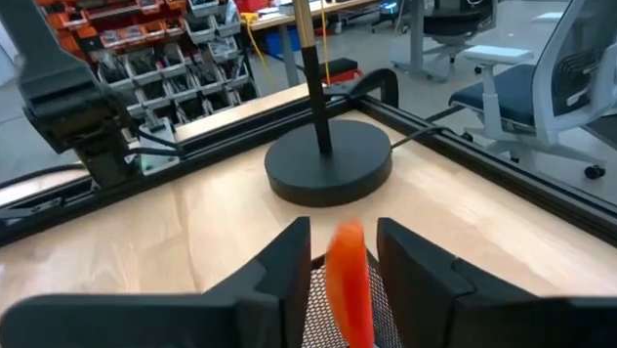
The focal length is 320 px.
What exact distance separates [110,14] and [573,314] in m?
2.122

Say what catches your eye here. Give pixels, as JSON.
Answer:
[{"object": "orange pen", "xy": [347, 277]}]

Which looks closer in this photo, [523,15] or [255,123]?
[255,123]

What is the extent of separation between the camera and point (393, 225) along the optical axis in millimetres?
96

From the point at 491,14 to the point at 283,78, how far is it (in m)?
1.812

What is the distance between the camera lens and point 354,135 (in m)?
0.391

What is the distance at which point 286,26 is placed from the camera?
85.76 inches

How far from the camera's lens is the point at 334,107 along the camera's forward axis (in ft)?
1.631

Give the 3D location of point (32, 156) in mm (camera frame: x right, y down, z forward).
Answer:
(-2375, -146, 2711)

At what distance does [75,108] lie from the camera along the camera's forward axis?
34.2cm

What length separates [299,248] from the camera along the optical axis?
7.8cm

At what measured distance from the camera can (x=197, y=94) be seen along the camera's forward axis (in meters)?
1.929

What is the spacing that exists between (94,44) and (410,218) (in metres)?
2.014

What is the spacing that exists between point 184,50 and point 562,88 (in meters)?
1.851

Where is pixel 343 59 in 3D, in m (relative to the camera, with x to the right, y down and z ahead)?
(0.269, -0.887, 2.437)

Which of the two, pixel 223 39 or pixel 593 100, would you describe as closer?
pixel 593 100

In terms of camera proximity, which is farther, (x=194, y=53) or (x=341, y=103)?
(x=194, y=53)

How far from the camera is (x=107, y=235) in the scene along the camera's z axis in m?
0.361
